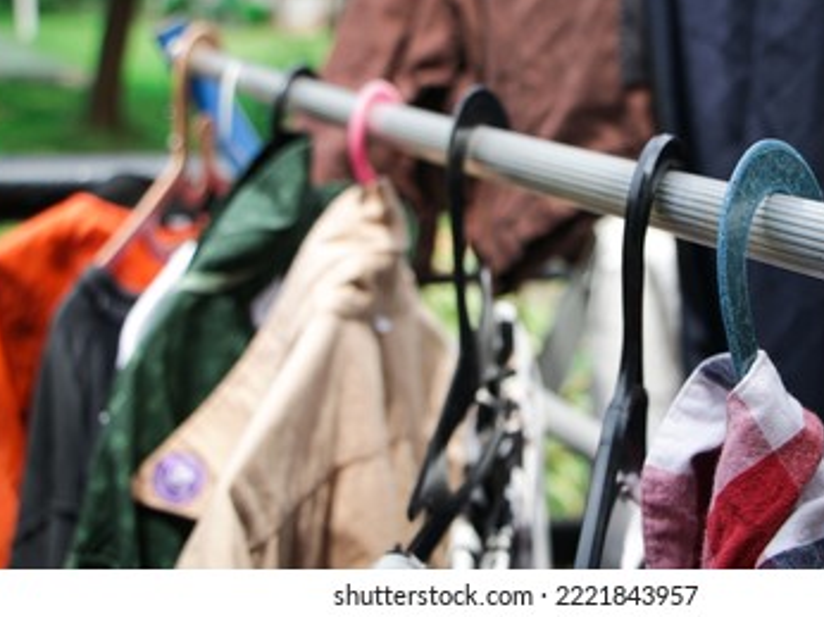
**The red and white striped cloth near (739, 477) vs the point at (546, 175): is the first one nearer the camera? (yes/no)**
yes

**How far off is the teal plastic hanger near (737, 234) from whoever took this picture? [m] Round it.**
0.72 m

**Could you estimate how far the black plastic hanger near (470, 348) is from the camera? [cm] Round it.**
98 cm

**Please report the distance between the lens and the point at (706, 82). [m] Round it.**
1.19 m

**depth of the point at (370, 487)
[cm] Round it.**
98 cm

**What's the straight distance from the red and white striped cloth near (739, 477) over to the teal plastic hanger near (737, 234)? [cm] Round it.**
9 cm

